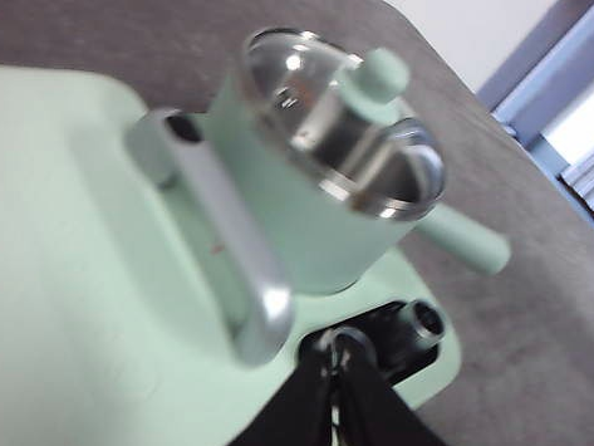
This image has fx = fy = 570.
The distance from the camera to the steamer located at (302, 223) is 32.5 cm.
Between the point at (248, 181) and the point at (388, 295), the one that lies farther from the camera is the point at (388, 295).
distance from the point at (388, 295) to the point at (248, 181) is roughly 15.0 cm
The distance from the steamer located at (302, 223) to the point at (298, 72) is 11.1 cm.
